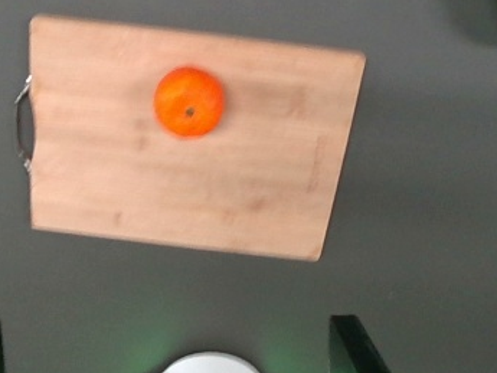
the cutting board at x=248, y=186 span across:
13 in
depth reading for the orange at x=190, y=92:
20 in
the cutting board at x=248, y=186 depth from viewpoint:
24 in
